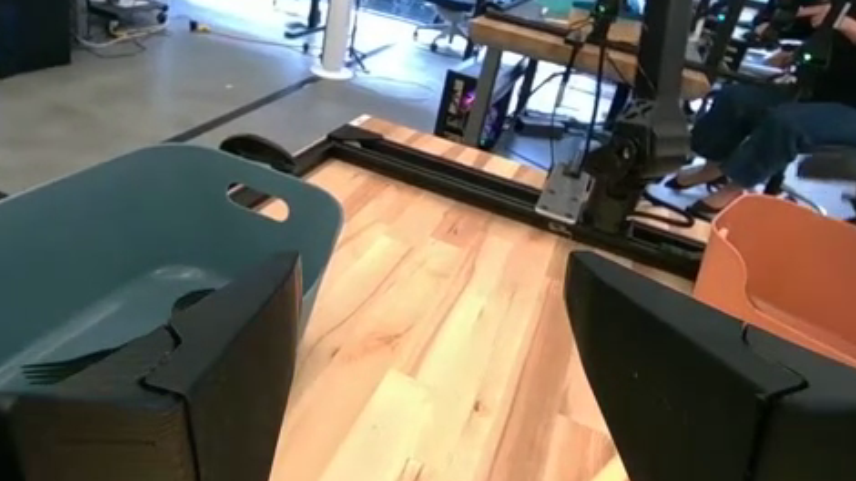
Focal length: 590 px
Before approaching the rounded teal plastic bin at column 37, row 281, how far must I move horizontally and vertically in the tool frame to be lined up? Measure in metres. You'd move 0.248 m to the left and 0.151 m down.
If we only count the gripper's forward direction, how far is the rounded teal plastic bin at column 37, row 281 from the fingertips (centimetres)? Close to 25.7 cm.
